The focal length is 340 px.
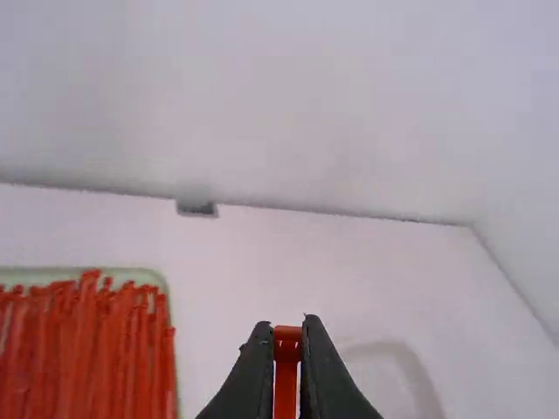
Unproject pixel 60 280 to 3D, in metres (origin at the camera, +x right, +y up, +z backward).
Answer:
(-0.242, -0.073, -0.362)

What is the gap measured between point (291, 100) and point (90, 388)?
1.311 ft

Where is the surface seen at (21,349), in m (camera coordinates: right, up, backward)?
(-0.240, -0.124, -0.305)

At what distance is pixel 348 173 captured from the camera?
24.89 inches

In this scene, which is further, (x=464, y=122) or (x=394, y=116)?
(x=464, y=122)

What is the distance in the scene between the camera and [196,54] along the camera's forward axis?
37.9cm

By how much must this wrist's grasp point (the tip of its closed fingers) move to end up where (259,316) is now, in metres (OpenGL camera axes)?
(-0.037, -0.105, -0.365)

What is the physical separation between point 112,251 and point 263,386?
416mm

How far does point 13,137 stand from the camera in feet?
1.274

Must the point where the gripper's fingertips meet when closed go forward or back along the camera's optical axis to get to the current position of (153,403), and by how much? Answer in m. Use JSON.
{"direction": "forward", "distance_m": 0.235}

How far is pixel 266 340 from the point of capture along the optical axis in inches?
3.03

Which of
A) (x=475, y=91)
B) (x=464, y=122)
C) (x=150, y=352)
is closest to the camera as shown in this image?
(x=150, y=352)

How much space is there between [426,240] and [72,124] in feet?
2.425

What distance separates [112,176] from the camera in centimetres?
47.2

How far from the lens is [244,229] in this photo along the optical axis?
1.812ft

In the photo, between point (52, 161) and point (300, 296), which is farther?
point (300, 296)

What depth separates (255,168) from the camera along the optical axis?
54.9 cm

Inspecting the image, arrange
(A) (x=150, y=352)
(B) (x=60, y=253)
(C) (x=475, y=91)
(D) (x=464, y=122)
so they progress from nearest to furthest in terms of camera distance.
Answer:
(A) (x=150, y=352), (B) (x=60, y=253), (C) (x=475, y=91), (D) (x=464, y=122)

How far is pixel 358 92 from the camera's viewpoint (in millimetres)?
492

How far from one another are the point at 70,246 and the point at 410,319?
0.536 metres

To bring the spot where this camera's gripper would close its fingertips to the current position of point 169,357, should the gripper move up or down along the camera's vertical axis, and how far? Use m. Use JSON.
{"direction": "down", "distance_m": 0.119}

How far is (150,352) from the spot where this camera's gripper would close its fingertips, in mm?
321

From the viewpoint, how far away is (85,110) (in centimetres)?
38.9

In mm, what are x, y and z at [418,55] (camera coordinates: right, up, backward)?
(184, 220, -472)

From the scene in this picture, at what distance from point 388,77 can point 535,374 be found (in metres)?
0.653

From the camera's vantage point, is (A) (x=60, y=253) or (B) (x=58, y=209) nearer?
(A) (x=60, y=253)

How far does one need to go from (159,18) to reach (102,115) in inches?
5.33
